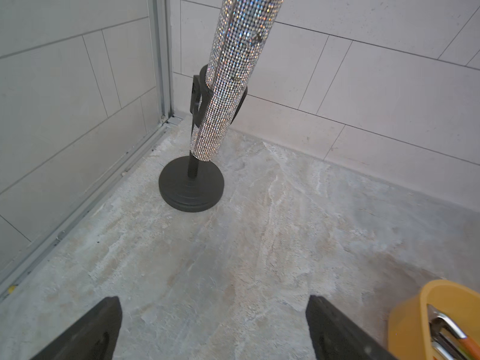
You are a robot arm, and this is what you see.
Is the closest approach of the TCP's axis to the round black stand @ column 191, row 189 within 2.9cm?
[A] No [B] Yes
[A] No
By how much, and which way, is the box @ column 409, row 314 off to the side of the gripper?
[A] 20.5cm left [B] 20.5cm right
[B] 20.5cm right
What is the up/down distance the TCP must travel in the tool frame to align with the box @ column 409, row 314?
[A] 11.7cm up [B] 11.7cm down
[B] 11.7cm down
How much does the wrist need to advance for the fingertips to be even with the box @ column 409, row 314?
[A] 4.4cm [B] 1.8cm [C] 2.8cm [D] 7.0cm
[D] 7.0cm
Does the TCP fall short of the round black stand @ column 191, row 189 after 50cm along its heading?
[A] No [B] Yes
[A] No
